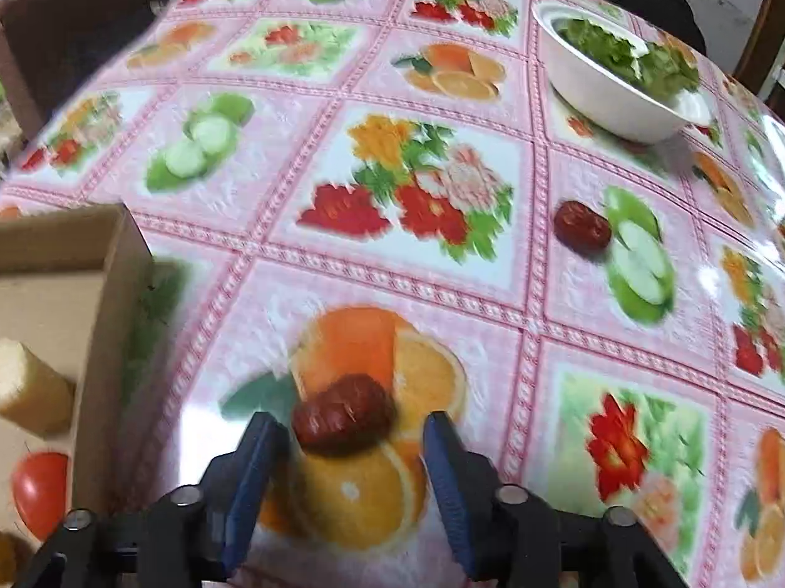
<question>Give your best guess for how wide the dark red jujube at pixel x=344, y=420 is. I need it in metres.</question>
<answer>0.032 metres</answer>
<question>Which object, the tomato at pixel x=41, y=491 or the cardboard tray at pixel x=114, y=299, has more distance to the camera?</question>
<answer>the cardboard tray</answer>
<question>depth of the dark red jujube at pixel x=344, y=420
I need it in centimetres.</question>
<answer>11.2 centimetres</answer>
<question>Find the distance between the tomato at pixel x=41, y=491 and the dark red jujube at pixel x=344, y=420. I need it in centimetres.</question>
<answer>10.2 centimetres</answer>
